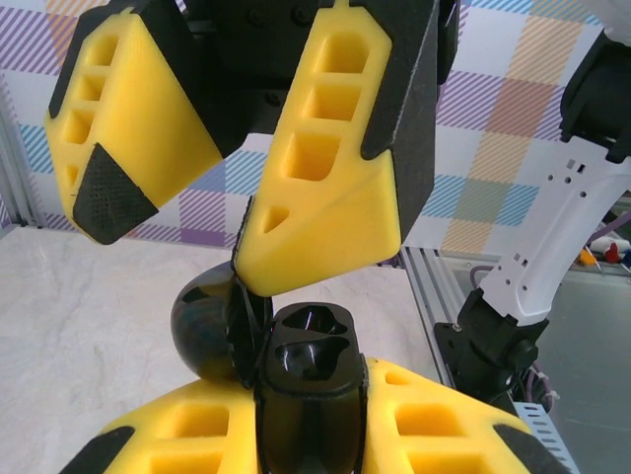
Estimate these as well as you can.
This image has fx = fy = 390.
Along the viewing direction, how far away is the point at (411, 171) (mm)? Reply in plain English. The camera is separated from the point at (411, 171) by 86mm.
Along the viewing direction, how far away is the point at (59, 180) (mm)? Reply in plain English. By my estimate, the point at (59, 180) is 103mm from the camera.
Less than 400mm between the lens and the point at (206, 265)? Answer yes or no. No
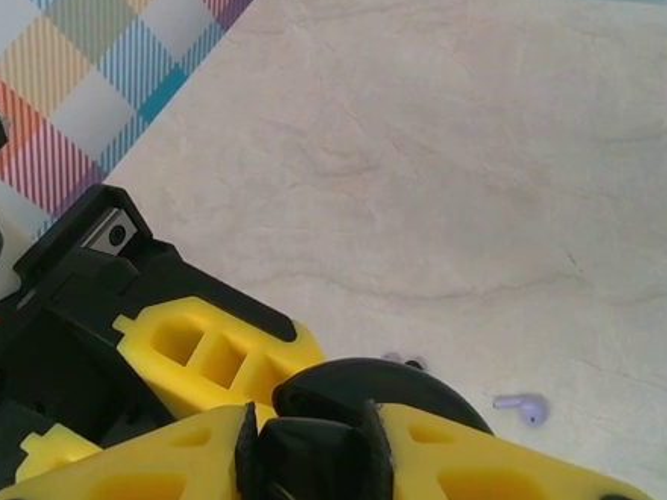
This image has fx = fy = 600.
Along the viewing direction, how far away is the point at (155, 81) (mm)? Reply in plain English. The camera is separated from the point at (155, 81) by 776mm.
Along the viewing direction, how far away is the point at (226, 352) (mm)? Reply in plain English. By my estimate, the point at (226, 352) is 127mm from the camera.
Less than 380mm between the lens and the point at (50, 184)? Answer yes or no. No
